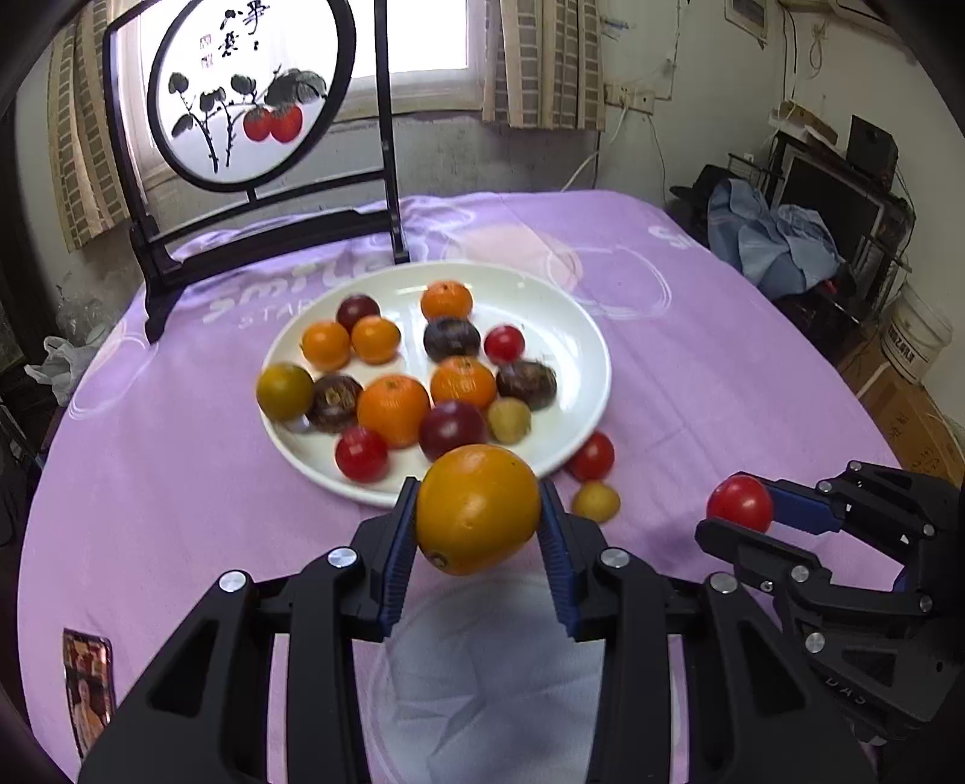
In the picture, does the path from the white plate at 564,338 to the orange at 477,505 go down or up?
[A] down
[B] up
=> [A] down
What depth direction, closer to the camera or farther from it, takes the white plate at 564,338 to the orange at 477,505?
[A] farther
[B] closer
=> [B] closer
Quick check: is the orange at 477,505 less than 0.07m wide?
[A] Yes
[B] No
=> [A] Yes
